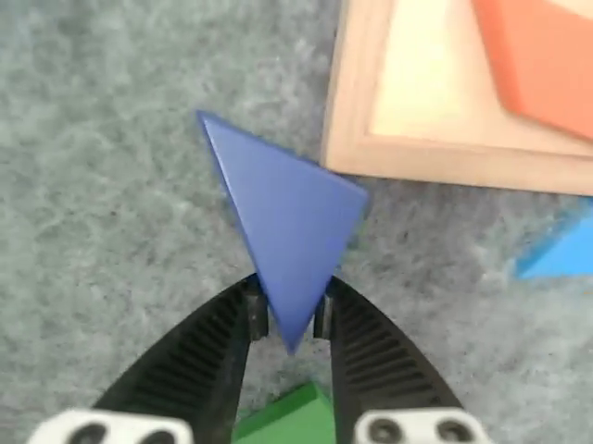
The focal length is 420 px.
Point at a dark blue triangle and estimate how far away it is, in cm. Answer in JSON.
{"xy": [283, 198], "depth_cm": 11.1}
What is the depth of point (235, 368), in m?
0.10
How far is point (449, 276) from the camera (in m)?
0.15
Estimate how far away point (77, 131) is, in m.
0.11
